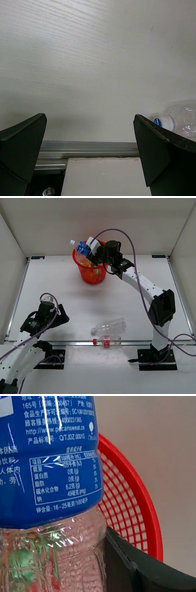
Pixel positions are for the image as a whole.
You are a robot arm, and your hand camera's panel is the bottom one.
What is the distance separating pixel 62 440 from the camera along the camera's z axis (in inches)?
5.03

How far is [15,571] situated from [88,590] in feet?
0.13

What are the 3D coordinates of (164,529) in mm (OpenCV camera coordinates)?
(114, 62, 467)

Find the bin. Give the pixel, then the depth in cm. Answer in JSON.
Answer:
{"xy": [133, 513], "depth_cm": 35.4}

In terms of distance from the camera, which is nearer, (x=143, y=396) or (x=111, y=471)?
(x=111, y=471)

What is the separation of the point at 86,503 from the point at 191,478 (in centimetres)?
31.1

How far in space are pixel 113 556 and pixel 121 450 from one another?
0.35 meters

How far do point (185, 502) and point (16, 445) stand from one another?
14.06 inches

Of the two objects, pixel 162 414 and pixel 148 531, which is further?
pixel 162 414

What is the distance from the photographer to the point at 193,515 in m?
0.43

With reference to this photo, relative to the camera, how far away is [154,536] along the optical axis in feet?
1.12

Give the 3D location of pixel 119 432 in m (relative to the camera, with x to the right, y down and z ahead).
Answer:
(0.036, -0.104, 0.452)

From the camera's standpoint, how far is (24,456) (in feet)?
0.40

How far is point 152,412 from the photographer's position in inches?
16.07

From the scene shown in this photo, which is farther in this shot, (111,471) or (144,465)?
(144,465)

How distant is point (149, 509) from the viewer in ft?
1.11

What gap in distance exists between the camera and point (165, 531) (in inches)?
18.34

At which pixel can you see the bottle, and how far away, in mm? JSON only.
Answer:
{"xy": [27, 440], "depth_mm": 121}

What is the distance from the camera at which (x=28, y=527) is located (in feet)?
0.41
